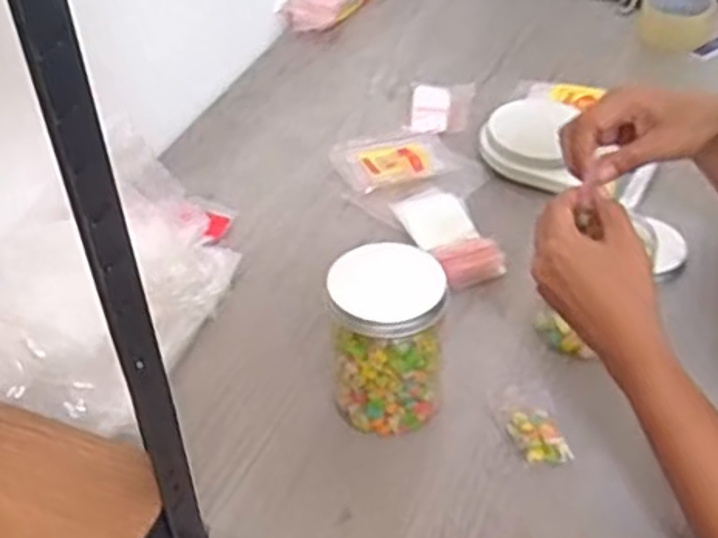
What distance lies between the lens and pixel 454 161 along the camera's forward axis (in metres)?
1.014

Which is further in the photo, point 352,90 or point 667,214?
point 352,90

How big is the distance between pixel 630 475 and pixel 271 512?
27.1 centimetres

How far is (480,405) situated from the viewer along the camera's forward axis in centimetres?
73.8

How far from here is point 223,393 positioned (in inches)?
29.77

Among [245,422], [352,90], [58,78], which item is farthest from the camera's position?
[352,90]

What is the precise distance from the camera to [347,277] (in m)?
0.671

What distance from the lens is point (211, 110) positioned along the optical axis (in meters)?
1.150

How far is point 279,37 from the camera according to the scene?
128.4 cm

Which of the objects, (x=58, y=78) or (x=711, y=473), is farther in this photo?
(x=711, y=473)

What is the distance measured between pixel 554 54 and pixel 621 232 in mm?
665

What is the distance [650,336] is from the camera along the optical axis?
59.9 cm

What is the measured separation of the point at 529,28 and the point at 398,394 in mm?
759

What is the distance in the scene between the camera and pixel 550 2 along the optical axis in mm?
1352

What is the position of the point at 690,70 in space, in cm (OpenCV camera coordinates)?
(45.1, -27.1, 122.8)

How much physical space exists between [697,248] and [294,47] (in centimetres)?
65.6

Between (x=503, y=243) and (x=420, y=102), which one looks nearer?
(x=503, y=243)

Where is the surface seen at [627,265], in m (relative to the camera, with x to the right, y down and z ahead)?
(0.184, -0.003, 0.616)

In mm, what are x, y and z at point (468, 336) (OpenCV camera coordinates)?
(98, 61, 806)

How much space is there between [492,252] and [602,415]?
213mm

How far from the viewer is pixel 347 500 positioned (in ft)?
2.236

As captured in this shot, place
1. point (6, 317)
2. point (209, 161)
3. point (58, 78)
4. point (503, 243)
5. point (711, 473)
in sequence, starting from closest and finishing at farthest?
1. point (58, 78)
2. point (711, 473)
3. point (6, 317)
4. point (503, 243)
5. point (209, 161)

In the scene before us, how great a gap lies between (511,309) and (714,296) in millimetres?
176
